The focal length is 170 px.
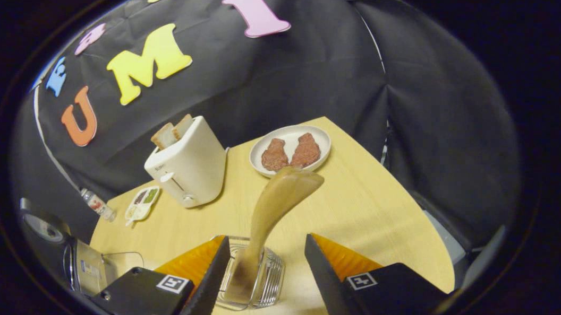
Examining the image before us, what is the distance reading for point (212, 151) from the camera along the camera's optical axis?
40.4 centimetres

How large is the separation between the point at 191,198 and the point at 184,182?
4.9cm

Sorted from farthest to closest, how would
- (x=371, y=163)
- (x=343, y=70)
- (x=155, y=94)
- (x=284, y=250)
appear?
(x=343, y=70)
(x=155, y=94)
(x=371, y=163)
(x=284, y=250)

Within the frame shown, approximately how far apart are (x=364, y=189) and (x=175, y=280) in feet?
0.969

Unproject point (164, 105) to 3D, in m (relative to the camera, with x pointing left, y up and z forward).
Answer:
(0.420, 0.234, 0.499)

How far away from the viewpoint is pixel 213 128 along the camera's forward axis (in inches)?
23.15

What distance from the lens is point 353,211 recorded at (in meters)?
0.240

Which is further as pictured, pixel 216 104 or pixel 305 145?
pixel 216 104

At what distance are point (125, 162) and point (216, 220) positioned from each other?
643mm

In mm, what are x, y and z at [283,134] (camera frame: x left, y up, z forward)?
(-9, 74, 477)

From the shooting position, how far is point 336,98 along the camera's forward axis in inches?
24.44

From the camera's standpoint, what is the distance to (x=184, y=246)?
25.3cm

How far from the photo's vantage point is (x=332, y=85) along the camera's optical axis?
1.936 feet

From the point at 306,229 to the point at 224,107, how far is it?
519mm

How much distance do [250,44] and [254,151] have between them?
43.3cm

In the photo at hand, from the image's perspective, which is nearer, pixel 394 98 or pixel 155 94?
pixel 155 94

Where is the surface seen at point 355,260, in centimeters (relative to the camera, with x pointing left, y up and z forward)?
(-5.3, -7.6, 8.7)

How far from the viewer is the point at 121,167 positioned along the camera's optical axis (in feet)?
1.784

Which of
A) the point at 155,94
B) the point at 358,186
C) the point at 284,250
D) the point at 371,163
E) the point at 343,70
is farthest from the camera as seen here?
the point at 343,70

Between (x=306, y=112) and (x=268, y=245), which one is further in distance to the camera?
(x=306, y=112)

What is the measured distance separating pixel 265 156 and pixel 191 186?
194mm

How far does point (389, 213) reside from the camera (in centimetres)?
21.2

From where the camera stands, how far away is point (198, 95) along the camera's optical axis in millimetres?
517
